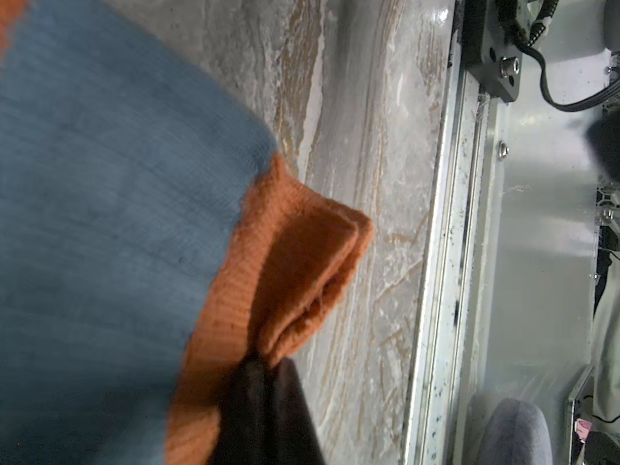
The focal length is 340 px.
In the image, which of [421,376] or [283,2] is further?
[421,376]

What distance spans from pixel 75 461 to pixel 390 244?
12.7 centimetres

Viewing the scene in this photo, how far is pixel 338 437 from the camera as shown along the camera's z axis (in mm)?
144

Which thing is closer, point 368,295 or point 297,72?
point 297,72

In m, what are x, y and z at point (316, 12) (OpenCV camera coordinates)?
(0.002, -0.070, 0.109)

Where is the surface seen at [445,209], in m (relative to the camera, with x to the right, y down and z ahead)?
(0.072, -0.013, 0.194)

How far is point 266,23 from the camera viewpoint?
0.095 meters

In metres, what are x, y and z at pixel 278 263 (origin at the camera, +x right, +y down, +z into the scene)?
(-0.009, 0.008, 0.097)

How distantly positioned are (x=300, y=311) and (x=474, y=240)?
0.536ft

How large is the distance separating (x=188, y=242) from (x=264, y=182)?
0.087 ft

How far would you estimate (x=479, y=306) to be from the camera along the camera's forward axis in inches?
8.91

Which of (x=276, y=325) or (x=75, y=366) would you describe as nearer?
(x=75, y=366)

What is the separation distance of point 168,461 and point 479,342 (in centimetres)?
20.1

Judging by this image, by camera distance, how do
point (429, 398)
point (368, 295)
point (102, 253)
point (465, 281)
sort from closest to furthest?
point (102, 253) → point (368, 295) → point (429, 398) → point (465, 281)

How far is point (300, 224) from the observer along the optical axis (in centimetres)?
10.0

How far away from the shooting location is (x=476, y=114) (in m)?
0.212

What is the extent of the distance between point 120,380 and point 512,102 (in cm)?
28.3

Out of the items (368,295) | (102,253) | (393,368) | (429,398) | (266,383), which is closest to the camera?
(102,253)

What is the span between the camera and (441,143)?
185 millimetres

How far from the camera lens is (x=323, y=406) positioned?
13.4cm

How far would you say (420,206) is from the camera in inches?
6.87

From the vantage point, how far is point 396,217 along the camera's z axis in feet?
0.521

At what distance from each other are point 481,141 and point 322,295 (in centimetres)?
17.1
